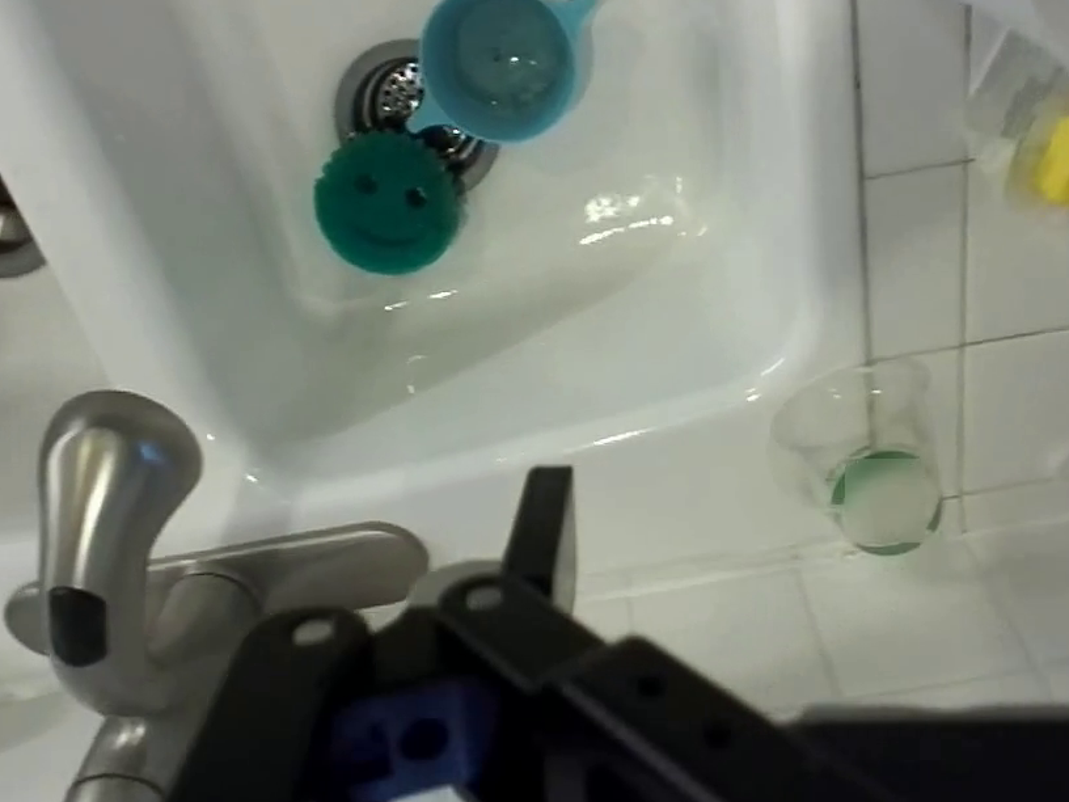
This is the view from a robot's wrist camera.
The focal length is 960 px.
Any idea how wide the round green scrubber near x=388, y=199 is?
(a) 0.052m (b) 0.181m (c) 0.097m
(c) 0.097m

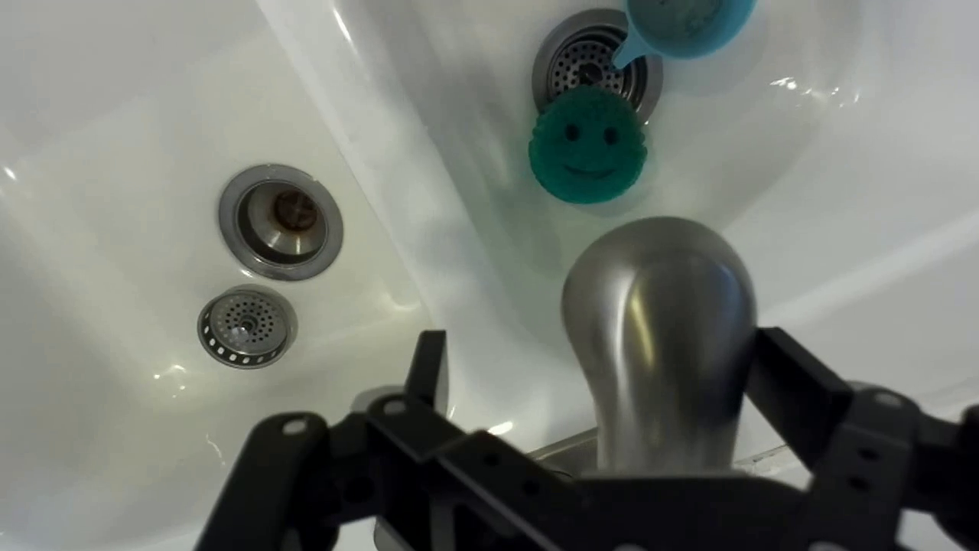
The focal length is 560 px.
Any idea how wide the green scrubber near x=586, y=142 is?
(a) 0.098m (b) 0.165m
(a) 0.098m

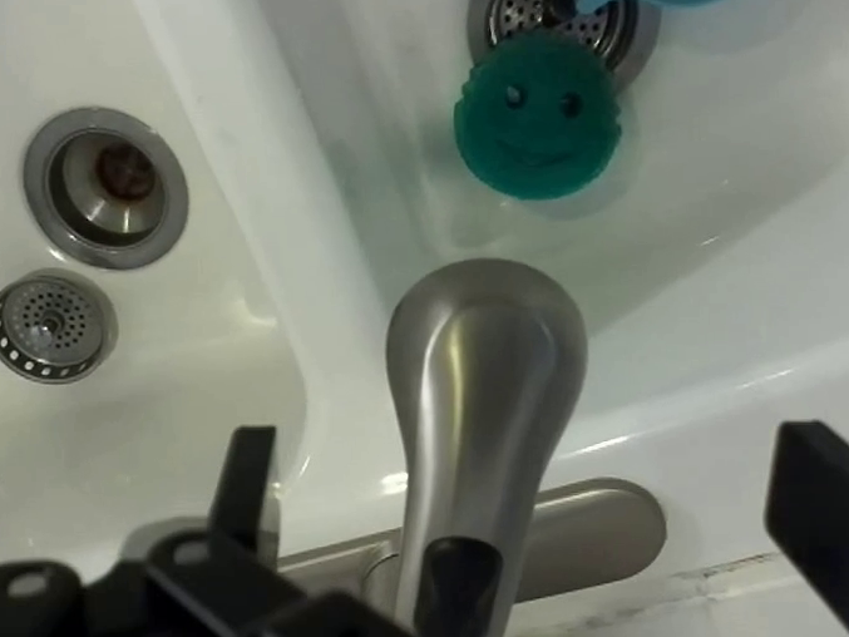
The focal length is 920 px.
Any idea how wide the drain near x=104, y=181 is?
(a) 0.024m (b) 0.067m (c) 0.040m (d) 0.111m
(d) 0.111m

